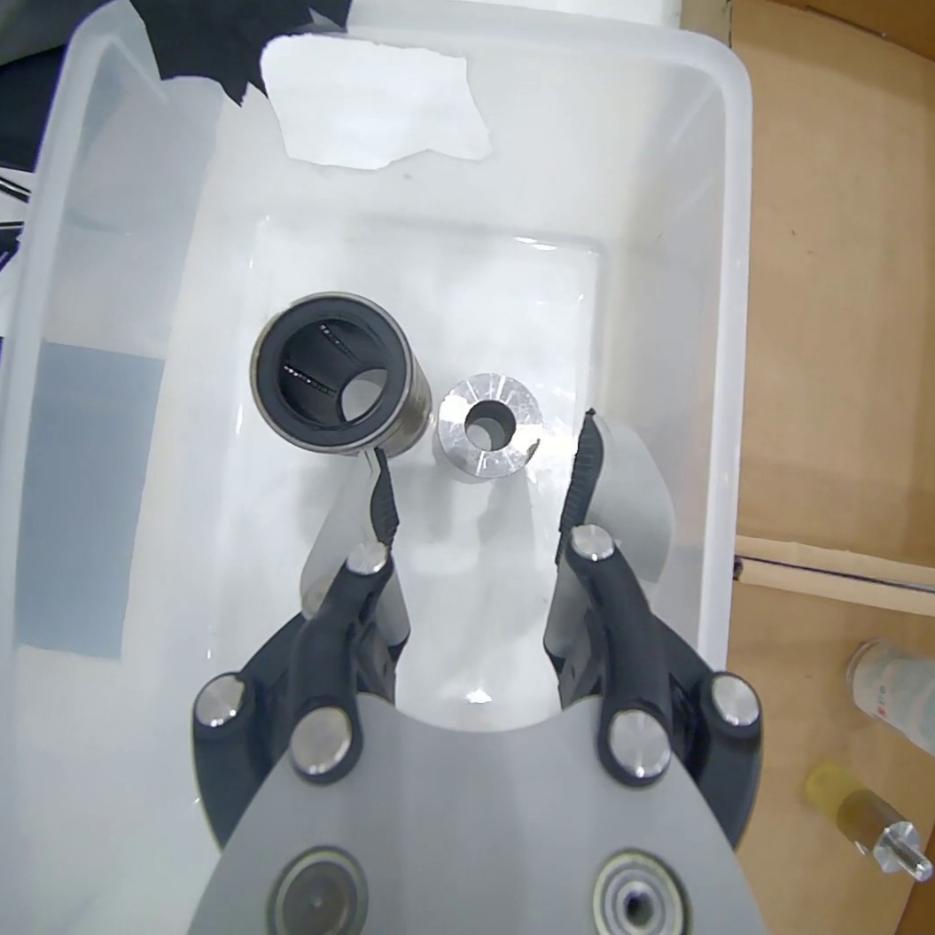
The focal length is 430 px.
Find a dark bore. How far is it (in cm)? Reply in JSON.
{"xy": [337, 377], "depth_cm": 17.0}
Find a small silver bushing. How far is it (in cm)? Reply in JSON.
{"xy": [487, 428], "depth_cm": 16.1}
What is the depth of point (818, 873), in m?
0.20
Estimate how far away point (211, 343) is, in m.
0.20
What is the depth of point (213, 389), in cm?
19.7
